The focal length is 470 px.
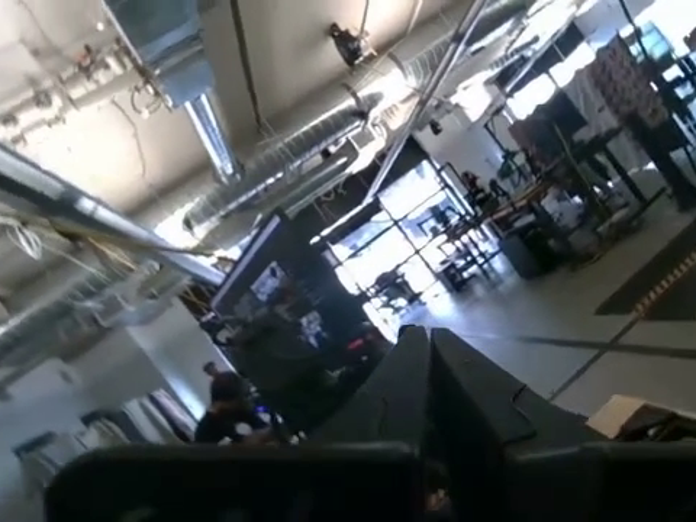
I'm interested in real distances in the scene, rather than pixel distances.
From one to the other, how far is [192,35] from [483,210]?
347.4 cm

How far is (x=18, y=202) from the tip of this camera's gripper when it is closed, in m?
2.511

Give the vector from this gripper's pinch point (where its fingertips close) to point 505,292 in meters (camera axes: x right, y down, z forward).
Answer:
(1.726, 0.327, 4.962)

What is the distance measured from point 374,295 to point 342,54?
8.262 feet

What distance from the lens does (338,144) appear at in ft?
17.393

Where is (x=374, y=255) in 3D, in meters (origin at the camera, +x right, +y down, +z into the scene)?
(0.317, -0.056, 5.368)

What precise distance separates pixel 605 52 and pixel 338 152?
2.864m

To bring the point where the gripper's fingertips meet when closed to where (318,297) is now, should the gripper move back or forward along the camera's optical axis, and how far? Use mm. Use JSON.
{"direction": "forward", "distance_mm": 956}

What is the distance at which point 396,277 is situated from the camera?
5.297m

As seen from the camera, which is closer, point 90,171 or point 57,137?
point 57,137

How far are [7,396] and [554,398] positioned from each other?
16.811 ft

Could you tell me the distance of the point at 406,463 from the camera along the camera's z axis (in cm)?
3.4

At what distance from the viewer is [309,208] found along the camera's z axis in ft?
18.355

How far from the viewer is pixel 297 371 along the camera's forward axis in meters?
0.448

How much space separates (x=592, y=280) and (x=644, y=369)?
1710 millimetres

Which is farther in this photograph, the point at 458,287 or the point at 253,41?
the point at 458,287

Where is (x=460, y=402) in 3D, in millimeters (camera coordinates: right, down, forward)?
(19, 23, 76)

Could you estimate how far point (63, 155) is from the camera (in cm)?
339.7

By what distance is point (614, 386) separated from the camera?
2.309 meters

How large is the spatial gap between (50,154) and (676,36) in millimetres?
5109

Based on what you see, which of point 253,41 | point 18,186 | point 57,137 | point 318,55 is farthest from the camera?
point 318,55

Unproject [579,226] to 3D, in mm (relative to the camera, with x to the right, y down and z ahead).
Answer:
(2341, -344, 4559)

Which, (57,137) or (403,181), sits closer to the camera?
(57,137)

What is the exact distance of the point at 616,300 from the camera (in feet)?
10.389

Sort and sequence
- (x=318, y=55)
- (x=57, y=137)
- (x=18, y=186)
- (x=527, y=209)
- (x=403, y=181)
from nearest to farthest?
(x=18, y=186) < (x=57, y=137) < (x=318, y=55) < (x=527, y=209) < (x=403, y=181)

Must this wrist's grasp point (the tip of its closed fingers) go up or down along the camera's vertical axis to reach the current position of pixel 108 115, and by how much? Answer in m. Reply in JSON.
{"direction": "up", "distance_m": 1.007}

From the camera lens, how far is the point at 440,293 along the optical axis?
526.2cm
